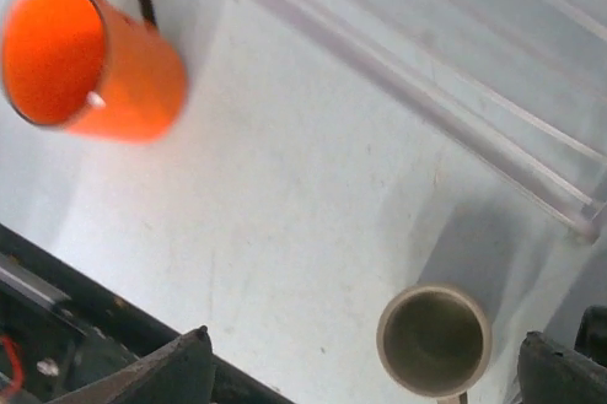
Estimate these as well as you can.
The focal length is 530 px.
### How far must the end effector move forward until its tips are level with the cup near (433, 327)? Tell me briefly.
Along the tool axis, the cup near (433, 327) sits beyond the tool tip by 11 cm.

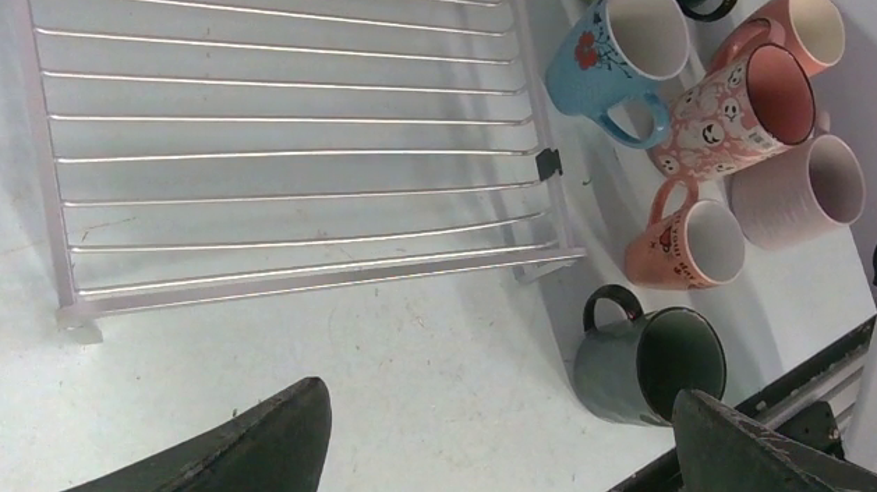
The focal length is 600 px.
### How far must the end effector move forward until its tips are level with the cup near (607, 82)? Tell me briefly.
Along the tool axis, the cup near (607, 82) sits beyond the tool tip by 36 cm.

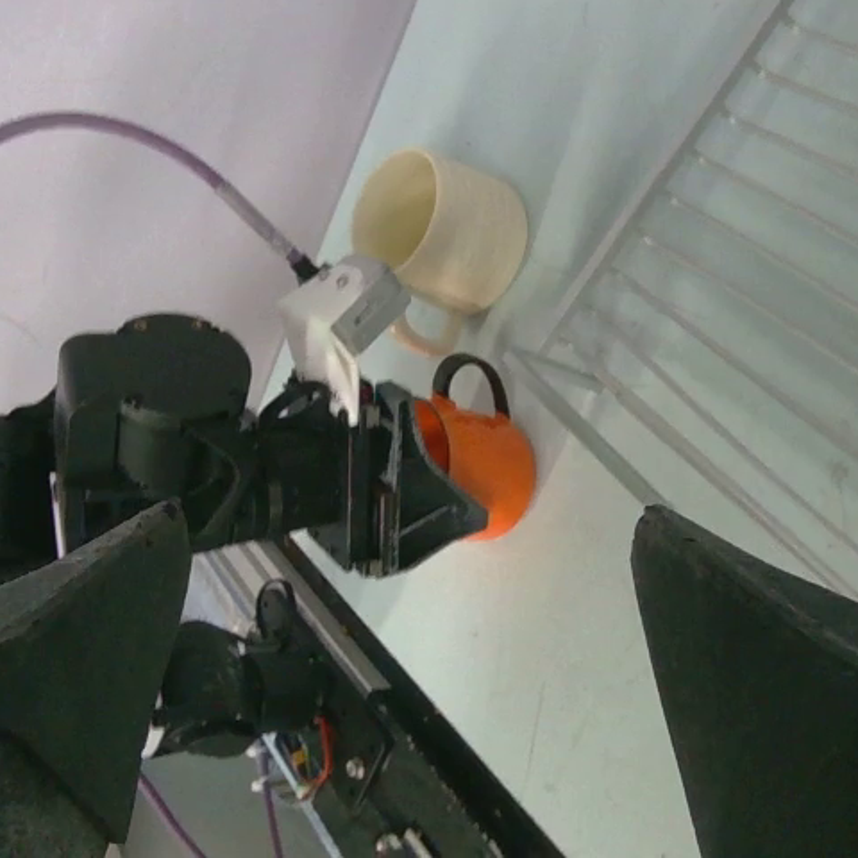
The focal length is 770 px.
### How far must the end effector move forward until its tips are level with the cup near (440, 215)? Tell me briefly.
Along the tool axis, the cup near (440, 215) sits beyond the tool tip by 33 cm.

